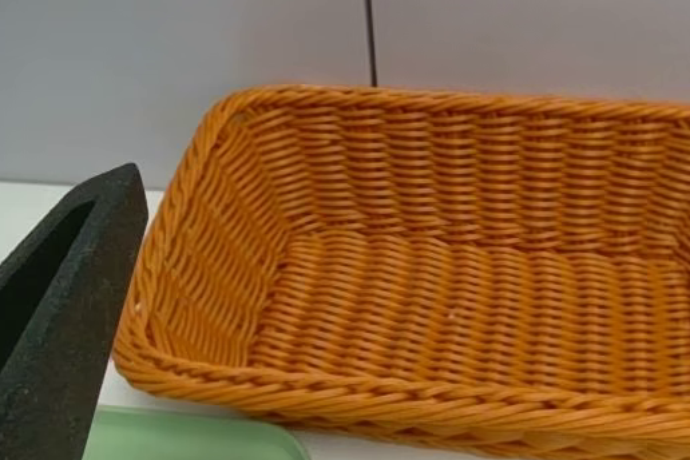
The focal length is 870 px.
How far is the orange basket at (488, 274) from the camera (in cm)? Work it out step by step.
True size ~ 18.2 cm
Edges: (477, 452), (495, 95)
Size in pixels = sqrt((495 - 477)**2 + (452 - 95)**2) = 357 px
Distance = focal length * true size / size in pixels = 870 * 18.2 / 357 = 44.4 cm
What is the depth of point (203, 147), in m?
0.44
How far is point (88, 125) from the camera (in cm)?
52.3
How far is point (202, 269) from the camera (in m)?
0.42
